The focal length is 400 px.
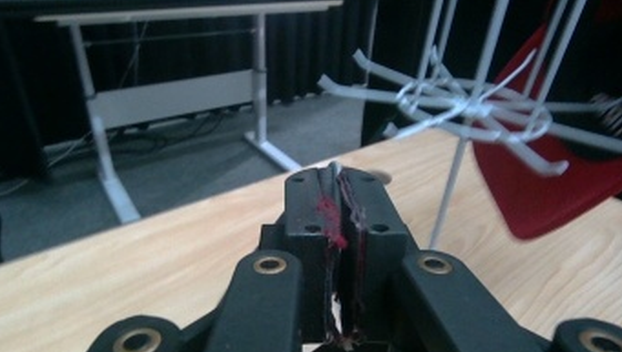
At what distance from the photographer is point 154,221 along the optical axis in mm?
479

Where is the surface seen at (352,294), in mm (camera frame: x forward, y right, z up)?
(83, 9, -25)

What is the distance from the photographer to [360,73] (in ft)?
9.60

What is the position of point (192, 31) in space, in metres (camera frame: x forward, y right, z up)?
(1.988, -0.598, 0.724)

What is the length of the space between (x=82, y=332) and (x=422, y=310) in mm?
365

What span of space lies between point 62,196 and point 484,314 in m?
1.84

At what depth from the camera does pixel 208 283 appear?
39.4 cm

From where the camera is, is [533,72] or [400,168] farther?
[400,168]

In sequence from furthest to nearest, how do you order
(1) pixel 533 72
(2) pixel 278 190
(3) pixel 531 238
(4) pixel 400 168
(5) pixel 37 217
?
(5) pixel 37 217 > (4) pixel 400 168 > (2) pixel 278 190 > (1) pixel 533 72 > (3) pixel 531 238

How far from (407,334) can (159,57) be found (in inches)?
83.52

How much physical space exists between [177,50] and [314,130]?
0.85 meters

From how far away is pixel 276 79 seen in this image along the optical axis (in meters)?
2.51

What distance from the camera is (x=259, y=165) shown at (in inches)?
74.84

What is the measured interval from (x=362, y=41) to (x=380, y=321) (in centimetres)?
290.5

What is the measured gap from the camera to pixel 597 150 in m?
0.27

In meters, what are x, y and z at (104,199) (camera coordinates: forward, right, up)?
(1.573, -0.842, -0.097)

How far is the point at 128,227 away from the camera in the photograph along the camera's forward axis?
1.529 feet

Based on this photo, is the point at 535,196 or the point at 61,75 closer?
the point at 535,196

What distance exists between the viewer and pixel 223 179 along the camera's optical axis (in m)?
1.76

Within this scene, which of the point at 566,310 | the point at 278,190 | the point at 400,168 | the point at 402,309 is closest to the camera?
the point at 402,309

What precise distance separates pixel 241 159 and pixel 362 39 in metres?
1.40

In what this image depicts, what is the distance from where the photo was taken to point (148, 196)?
5.266 ft

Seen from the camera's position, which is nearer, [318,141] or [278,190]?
[278,190]
